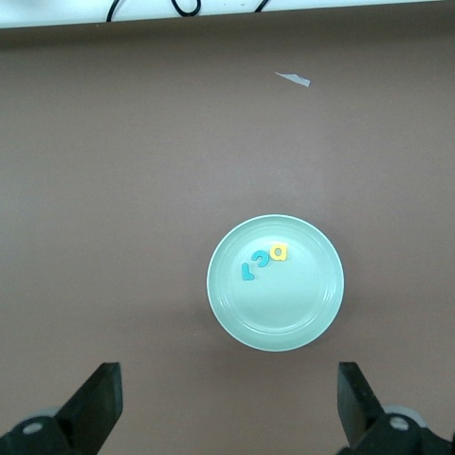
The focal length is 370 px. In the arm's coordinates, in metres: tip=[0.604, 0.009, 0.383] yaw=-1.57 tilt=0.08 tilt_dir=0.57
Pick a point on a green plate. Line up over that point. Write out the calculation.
Green plate: pixel (275, 274)
Where the gripper would land: (258, 267)
Offset right in the picture ≈ 0.024 m
Offset up in the picture ≈ -0.011 m
Picture right, in the arm's axes = (cos(yaw), sin(yaw)) = (cos(-1.57), sin(-1.57)) = (0.001, -1.000)
Picture up, in the arm's axes = (-sin(yaw), cos(yaw)) = (1.000, 0.001)
Move = offset right × picture right + offset up × picture up = 0.024 × (0.001, -1.000) + (-0.011) × (1.000, 0.001) = (-0.011, -0.024) m
Target = tip + move = (0.604, 0.009) + (-0.011, -0.024) = (0.593, -0.015) m
Distance to move = √((-0.011)² + (-0.024)²) = 0.026 m
Lined up to begin with (within 0.02 m)? 0.026 ≥ 0.02, so no
